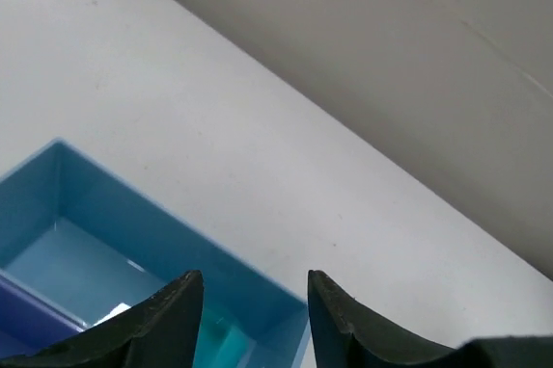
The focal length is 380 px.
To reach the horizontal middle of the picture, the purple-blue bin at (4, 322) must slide right.
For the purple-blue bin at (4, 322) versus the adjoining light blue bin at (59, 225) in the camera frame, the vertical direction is down.
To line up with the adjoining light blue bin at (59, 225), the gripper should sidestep left.
